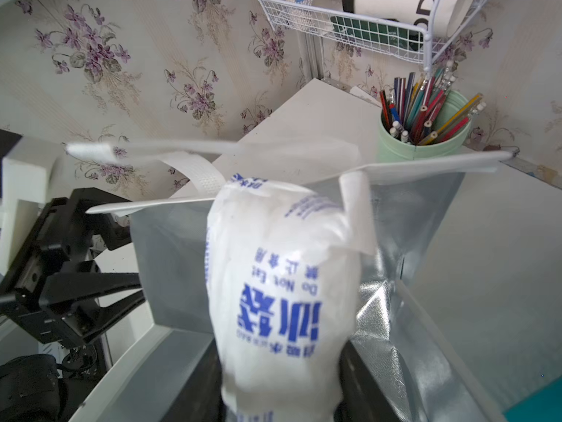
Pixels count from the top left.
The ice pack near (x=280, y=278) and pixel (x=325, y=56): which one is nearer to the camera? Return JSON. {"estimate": "ice pack near (x=280, y=278)"}
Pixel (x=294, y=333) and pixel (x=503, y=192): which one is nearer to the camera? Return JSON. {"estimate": "pixel (x=294, y=333)"}
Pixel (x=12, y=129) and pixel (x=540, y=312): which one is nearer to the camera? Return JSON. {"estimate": "pixel (x=540, y=312)"}
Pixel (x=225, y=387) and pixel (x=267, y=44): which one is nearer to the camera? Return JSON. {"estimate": "pixel (x=225, y=387)"}
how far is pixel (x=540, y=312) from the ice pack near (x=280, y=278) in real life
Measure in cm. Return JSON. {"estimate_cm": 42}
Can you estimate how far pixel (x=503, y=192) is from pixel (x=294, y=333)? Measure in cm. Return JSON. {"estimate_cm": 48}
